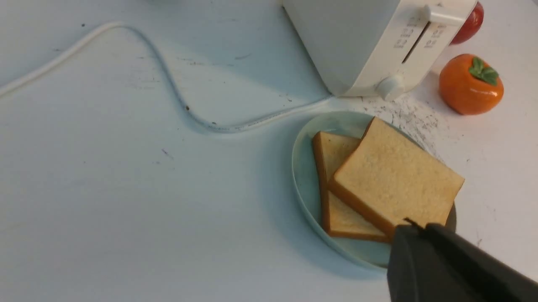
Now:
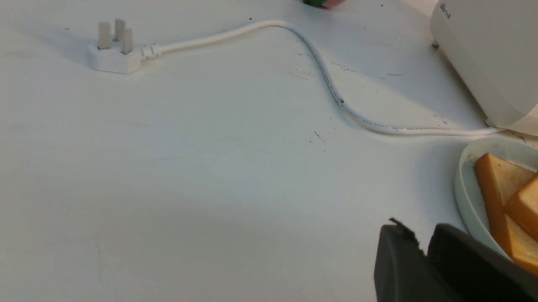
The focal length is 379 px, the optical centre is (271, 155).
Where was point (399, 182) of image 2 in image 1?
[243, 180]
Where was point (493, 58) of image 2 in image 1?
[323, 34]
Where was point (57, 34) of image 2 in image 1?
out of view
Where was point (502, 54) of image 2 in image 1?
[329, 31]
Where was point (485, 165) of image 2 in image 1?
[318, 143]
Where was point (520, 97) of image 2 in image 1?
[345, 72]
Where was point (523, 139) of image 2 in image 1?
[362, 98]
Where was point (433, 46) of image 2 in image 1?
[282, 8]
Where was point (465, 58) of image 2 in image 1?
[305, 30]
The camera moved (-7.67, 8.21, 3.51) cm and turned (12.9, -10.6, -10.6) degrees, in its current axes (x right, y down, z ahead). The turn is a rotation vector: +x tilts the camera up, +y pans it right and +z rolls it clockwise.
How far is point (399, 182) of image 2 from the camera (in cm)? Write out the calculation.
In image 1: (243, 180)
Lens distortion: small
Without the rotation = (243, 180) rotated by (-12.9, 10.6, 10.6) degrees = (301, 269)
Shift in x = 301 − 399 = -98 px
Pixels from centre = 301 − 271 = 30 px
Depth = (focal length × move right − pixels from centre × move ahead) ÷ shift = (379 × (-7.67) − 30 × 3.51) ÷ (-98) = (-2906.93 − 105.3) ÷ (-98) = -3012.23 ÷ (-98) = 30.7 cm
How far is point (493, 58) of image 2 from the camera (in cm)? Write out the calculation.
In image 1: (323, 34)
Lens distortion: small
Without the rotation = (323, 34) rotated by (-12.9, 10.6, 10.6) degrees = (407, 137)
Shift in x = 407 − 493 = -86 px
Pixels from centre = 407 − 271 = 136 px
Depth = (focal length × move right − pixels from centre × move ahead) ÷ shift = (379 × (-7.67) − 136 × 3.51) ÷ (-86) = (-2906.93 − 477.36) ÷ (-86) = -3384.29 ÷ (-86) = 39.4 cm
